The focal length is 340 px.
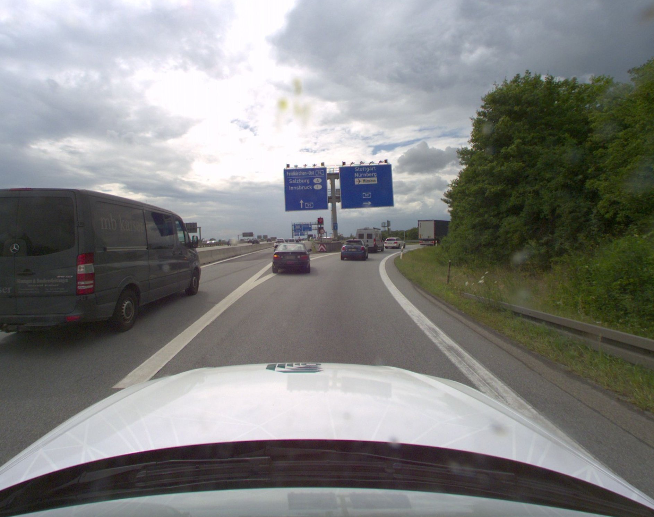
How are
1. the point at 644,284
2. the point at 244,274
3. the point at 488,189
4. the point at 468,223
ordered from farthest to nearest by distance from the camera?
the point at 468,223, the point at 488,189, the point at 244,274, the point at 644,284

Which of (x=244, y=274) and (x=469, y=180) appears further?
(x=469, y=180)

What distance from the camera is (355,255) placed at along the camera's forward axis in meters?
23.1

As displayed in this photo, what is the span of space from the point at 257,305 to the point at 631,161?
10928 mm

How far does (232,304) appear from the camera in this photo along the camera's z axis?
25.3ft

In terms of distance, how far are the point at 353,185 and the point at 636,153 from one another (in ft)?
115

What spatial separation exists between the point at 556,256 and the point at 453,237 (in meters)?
10.6

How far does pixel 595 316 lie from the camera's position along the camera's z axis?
7.86m

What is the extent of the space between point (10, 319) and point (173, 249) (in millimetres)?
4350

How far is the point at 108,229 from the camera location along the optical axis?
4834 millimetres

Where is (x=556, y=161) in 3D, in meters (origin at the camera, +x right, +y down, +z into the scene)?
(8.65, -3.68, 13.72)

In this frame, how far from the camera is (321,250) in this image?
3499 centimetres

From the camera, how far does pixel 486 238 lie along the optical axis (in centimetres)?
1621

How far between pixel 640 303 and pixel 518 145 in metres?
9.67

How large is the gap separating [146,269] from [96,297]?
1364mm

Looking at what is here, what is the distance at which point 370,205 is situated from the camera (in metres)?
45.1

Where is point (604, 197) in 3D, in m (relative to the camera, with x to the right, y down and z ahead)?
(8.32, -1.86, 11.13)

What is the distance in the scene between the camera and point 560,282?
944 cm

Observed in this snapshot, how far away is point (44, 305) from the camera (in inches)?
142

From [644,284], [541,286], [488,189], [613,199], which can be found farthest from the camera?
[488,189]

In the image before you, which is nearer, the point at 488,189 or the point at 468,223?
the point at 488,189

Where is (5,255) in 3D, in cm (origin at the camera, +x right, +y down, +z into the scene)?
(-343, -2, 323)
